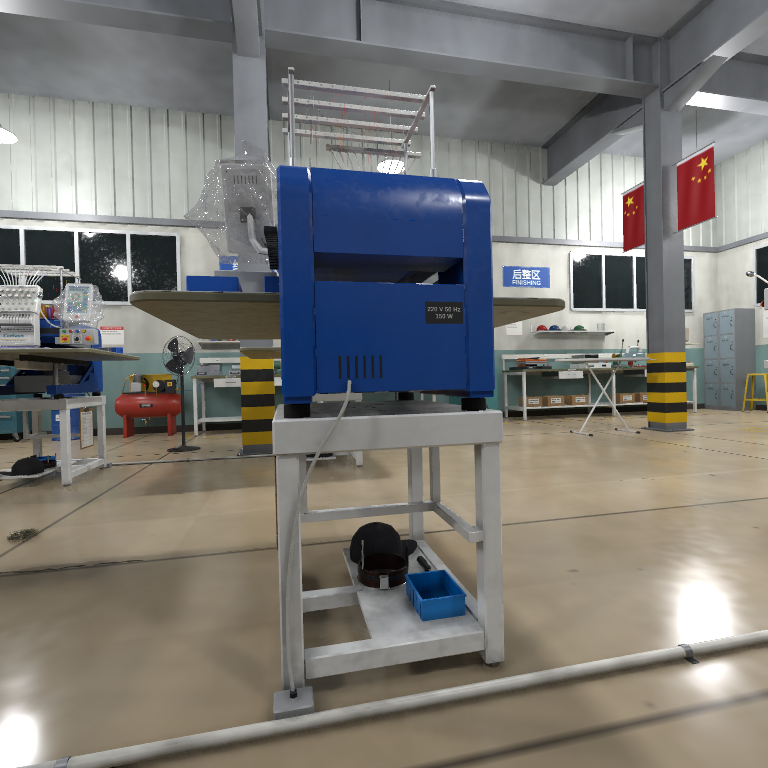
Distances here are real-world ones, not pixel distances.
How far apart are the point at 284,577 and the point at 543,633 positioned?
28.87 inches

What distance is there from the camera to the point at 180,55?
209.89 inches

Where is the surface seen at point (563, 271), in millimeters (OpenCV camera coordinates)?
(3150, -1974, 7771)

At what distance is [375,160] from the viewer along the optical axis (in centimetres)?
703.5

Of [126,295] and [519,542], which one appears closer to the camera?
[519,542]

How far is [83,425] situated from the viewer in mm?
3291

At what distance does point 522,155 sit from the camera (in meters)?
7.59

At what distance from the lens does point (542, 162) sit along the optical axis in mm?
7653

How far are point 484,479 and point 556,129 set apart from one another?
787.6cm

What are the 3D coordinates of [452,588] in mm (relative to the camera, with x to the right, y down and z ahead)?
(186, 557, 1206)

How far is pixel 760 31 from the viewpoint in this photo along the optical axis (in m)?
4.32

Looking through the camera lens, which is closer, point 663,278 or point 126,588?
point 126,588

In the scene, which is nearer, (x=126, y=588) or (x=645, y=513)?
(x=126, y=588)

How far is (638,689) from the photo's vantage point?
0.97 m

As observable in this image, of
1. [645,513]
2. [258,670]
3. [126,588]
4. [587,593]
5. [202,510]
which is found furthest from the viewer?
[202,510]

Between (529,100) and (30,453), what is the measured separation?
772.8 centimetres

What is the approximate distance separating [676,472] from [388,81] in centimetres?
576.4

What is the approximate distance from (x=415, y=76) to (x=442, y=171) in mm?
1668

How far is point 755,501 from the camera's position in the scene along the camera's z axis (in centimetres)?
235.0

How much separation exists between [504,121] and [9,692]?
26.341 ft

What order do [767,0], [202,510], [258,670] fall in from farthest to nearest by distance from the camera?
[767,0] → [202,510] → [258,670]

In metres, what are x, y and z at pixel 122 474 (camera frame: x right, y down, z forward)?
(-2.038, 0.705, 3.452)

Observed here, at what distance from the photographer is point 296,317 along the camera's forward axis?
930 millimetres
